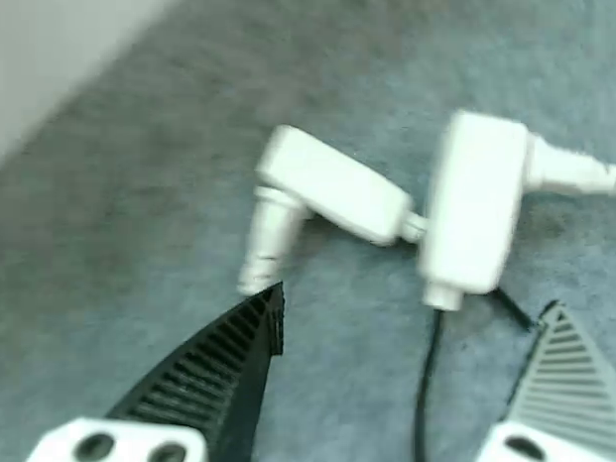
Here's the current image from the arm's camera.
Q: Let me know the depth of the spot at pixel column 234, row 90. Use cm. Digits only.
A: 19.7
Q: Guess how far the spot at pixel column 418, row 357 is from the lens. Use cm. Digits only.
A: 16.1
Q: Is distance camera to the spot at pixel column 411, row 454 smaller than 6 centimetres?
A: No.
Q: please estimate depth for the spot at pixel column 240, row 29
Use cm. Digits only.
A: 20.0
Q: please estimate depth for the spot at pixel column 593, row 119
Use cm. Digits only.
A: 15.3
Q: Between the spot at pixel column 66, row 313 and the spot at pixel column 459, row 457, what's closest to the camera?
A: spot at pixel column 459, row 457
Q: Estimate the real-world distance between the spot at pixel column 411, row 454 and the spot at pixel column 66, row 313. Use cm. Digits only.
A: 16.4
